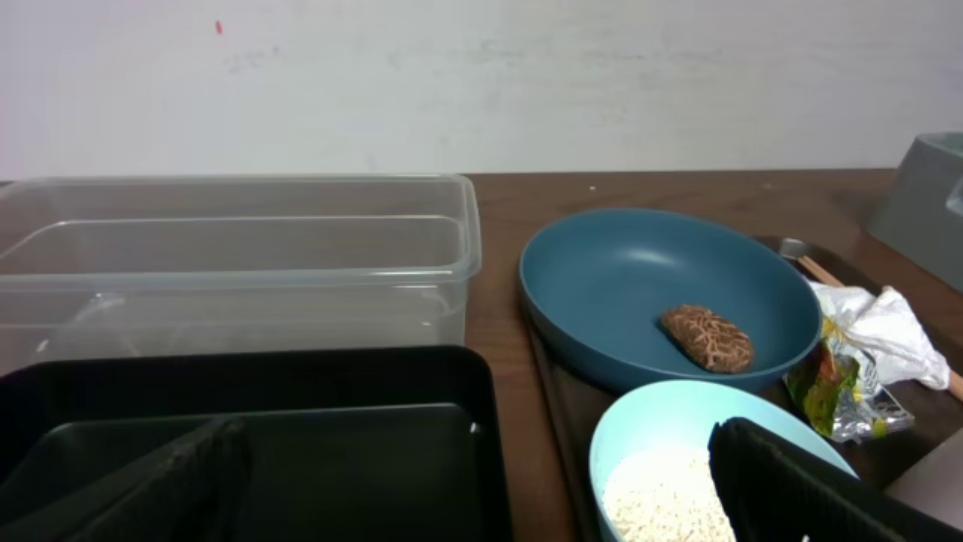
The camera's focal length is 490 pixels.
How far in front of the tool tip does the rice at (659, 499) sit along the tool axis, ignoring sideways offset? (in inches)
The rice at (659, 499) is 3.7 in ahead.
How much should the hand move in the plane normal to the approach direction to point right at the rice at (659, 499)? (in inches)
You'd move 3.4 in right and 5.2 in down.
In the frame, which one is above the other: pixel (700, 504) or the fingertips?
In the frame, the fingertips are above pixel (700, 504).
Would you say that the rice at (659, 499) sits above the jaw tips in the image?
No.
